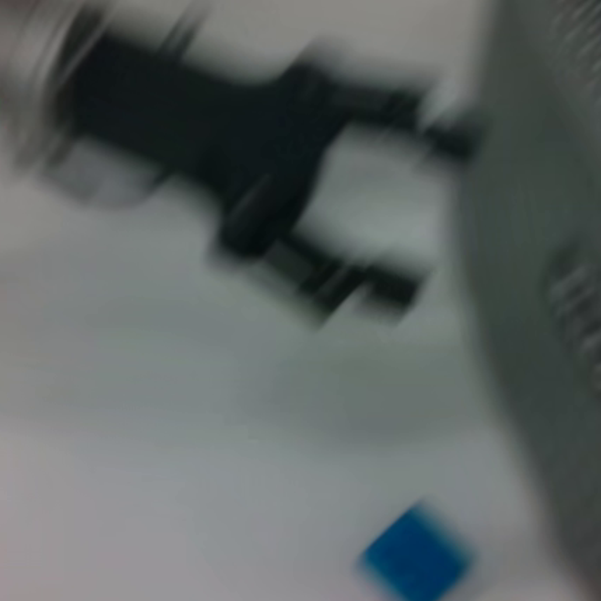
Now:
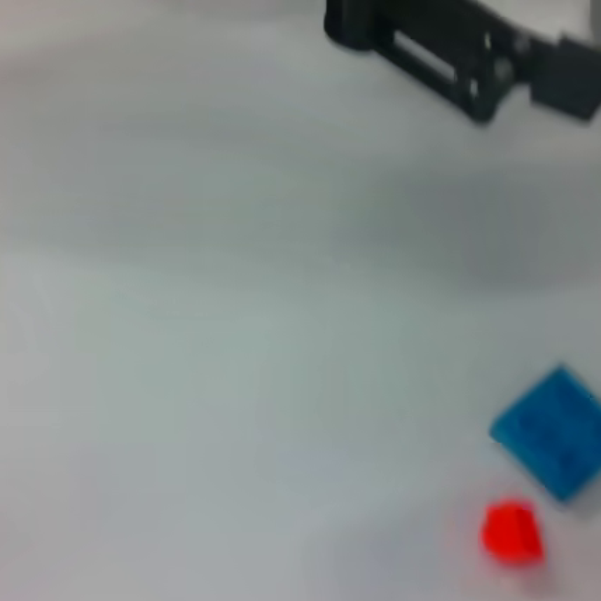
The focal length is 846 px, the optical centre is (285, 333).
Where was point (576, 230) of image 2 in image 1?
[430, 388]
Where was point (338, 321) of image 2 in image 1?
[233, 469]
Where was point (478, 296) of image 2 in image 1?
[350, 444]
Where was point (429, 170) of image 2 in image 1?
[311, 341]
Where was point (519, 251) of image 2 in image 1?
[383, 406]
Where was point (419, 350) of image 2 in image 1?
[301, 492]
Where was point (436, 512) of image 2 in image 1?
out of view
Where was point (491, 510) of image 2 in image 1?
out of view
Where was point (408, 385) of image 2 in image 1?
[291, 523]
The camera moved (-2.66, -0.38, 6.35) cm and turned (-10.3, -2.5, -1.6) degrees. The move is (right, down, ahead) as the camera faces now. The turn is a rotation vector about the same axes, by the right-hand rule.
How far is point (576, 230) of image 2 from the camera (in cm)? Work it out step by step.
In image 1: (430, 388)
Lens distortion: small
With the camera's turn undone = (430, 388) rotated by (10.3, 2.5, 1.6) degrees = (470, 240)
Parallax in x = 470 − 576 = -106 px
Pixels from centre = 470 − 285 = 185 px
Depth = (focal length × move right − pixels from centre × move ahead) / parallax = (846 × (-2.66) − 185 × 6.35) / (-106) = (-2250.36 − 1174.75) / (-106) = -3425.11 / (-106) = 32.3 cm
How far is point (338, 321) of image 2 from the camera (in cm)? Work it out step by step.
In image 1: (233, 469)
Lens distortion: small
With the camera's turn undone = (233, 469) rotated by (10.3, 2.5, 1.6) degrees = (269, 315)
Parallax in x = 269 − 338 = -69 px
Pixels from centre = 269 − 285 = -16 px
Depth = (focal length × move right − pixels from centre × move ahead) / parallax = (846 × (-2.66) − (-16) × 6.35) / (-69) = (-2250.36 − (-101.6)) / (-69) = -2148.76 / (-69) = 31.1 cm
